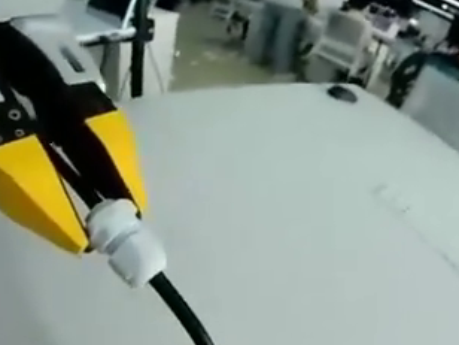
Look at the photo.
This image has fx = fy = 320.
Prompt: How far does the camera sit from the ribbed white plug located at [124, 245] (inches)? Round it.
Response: 4

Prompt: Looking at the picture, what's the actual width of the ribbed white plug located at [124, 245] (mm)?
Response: 17

